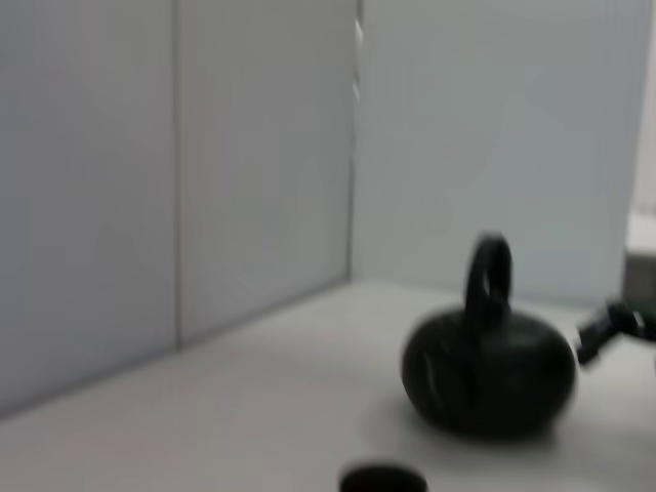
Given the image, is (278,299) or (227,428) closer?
(227,428)

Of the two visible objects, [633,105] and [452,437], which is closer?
[452,437]

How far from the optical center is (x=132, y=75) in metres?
0.58

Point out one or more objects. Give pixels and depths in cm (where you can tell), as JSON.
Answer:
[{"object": "teapot", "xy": [488, 374], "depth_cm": 44.2}, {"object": "teacup", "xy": [382, 480]}]

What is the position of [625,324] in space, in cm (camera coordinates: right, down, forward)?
(22.0, 5.5, 45.6)

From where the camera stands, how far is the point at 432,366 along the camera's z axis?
1.409ft

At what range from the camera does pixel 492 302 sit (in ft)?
1.56

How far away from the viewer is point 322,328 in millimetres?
760

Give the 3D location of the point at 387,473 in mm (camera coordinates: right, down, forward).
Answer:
(42, 142, 397)

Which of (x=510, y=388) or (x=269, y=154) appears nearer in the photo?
(x=510, y=388)

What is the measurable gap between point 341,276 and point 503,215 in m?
0.27

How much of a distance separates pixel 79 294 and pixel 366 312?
1.289 ft

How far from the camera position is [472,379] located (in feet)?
1.45

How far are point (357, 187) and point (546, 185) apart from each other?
0.29 m

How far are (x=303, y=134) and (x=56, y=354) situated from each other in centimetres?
44.9

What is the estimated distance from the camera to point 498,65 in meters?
0.87

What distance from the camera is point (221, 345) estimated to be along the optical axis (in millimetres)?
695

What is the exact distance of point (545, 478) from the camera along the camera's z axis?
1.388 ft
